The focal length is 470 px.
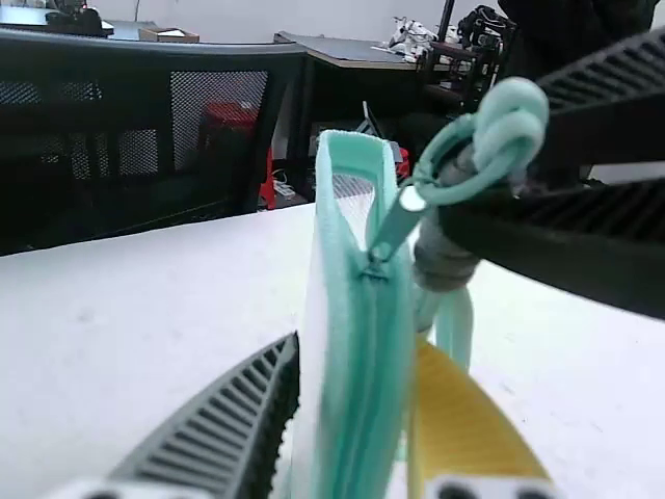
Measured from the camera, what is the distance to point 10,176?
22.31 inches

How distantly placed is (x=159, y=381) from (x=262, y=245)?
0.688ft

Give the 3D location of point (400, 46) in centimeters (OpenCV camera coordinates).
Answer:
(32.6, -100.0, 230.8)

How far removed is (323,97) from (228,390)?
8.044 ft

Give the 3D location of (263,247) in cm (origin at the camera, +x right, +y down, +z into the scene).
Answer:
(-8.0, -0.3, 53.0)

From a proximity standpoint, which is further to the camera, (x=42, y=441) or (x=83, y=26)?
(x=83, y=26)

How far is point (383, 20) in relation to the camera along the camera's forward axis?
272.3 centimetres

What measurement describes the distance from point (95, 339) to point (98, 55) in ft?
0.955

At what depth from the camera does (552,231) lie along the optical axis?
0.084 metres

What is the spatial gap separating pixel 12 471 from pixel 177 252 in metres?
0.261

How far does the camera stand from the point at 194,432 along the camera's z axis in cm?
9.7

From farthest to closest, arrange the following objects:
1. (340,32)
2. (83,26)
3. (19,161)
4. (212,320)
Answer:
(340,32) → (83,26) → (19,161) → (212,320)

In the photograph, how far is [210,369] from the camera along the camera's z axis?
0.369 metres

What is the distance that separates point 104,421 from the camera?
325 mm

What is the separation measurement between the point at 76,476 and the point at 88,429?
0.035 meters

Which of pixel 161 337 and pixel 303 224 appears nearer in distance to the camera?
pixel 161 337

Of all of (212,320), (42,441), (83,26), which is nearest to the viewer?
(42,441)

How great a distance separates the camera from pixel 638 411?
14.70 inches

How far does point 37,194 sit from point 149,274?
24.7 centimetres

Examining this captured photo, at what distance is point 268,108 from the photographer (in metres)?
0.684

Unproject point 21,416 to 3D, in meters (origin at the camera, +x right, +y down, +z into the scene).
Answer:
(-0.216, 0.114, 0.323)

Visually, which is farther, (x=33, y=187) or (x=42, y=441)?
(x=33, y=187)

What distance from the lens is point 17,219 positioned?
1.991 ft
